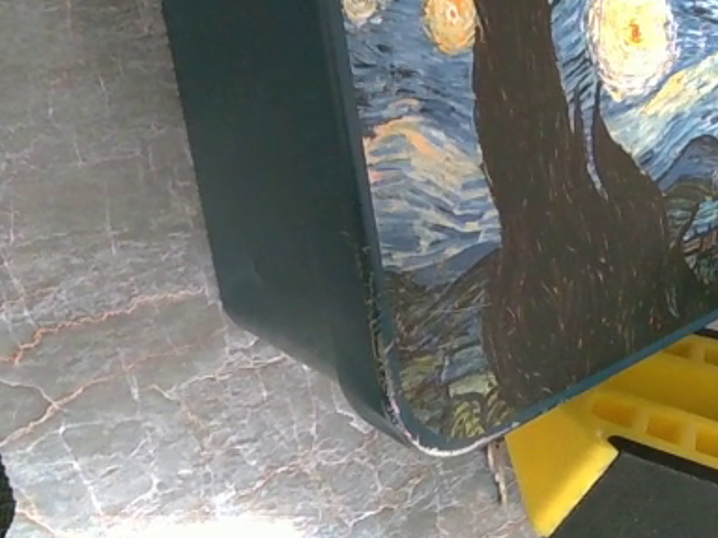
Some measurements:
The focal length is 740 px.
[request] Checking alignment with the starry-night tin at x=543, y=28: does the arm go left or right?
[reply] Right!
[request] Along the direction of approach, how far does the starry-night tin at x=543, y=28 lie ahead of the tips?
[reply] About 4.9 cm.
[request] camera view, up or down, to get the fingers pointed at the starry-night tin at x=543, y=28
[reply] It has to go up to point at the starry-night tin at x=543, y=28.
